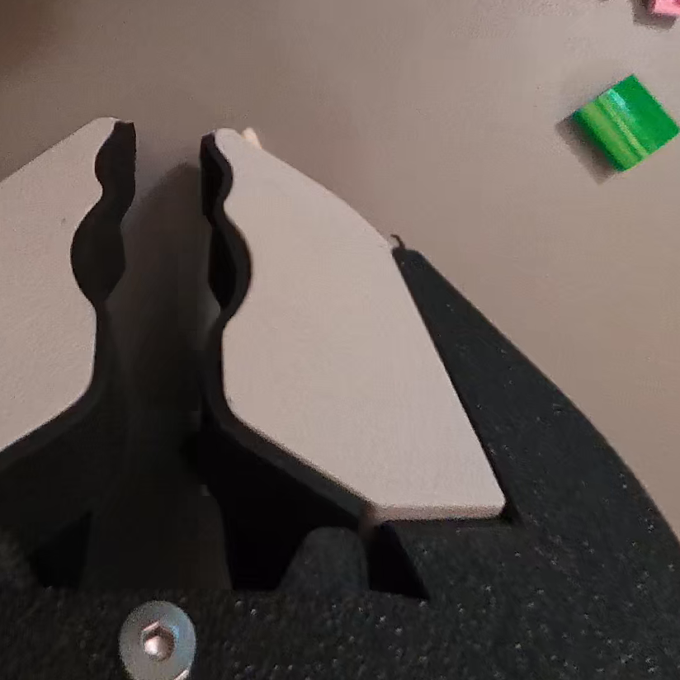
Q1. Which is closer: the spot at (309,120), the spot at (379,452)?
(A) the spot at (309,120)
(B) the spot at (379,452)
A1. B

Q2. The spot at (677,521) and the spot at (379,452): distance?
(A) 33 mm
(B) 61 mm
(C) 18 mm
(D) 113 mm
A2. D

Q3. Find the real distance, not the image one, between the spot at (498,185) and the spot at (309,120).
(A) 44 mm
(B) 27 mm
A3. A

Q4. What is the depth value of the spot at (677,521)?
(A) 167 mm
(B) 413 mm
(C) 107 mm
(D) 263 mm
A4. A

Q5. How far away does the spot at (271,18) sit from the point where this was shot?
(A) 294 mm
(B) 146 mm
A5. B

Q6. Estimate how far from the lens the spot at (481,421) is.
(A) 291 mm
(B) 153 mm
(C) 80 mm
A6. C

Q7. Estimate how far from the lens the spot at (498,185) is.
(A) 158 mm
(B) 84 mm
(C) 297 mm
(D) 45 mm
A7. A

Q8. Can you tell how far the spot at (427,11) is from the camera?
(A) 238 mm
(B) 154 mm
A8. B

